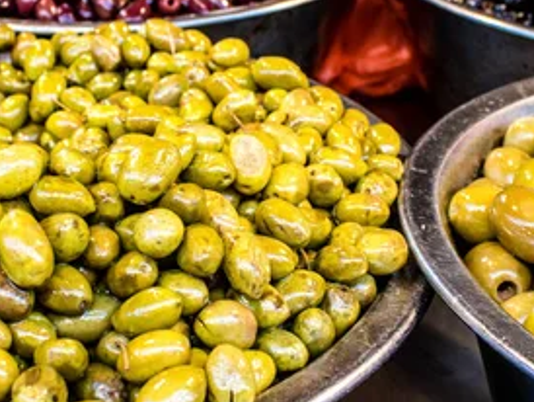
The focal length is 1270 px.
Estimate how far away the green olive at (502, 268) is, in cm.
50.7
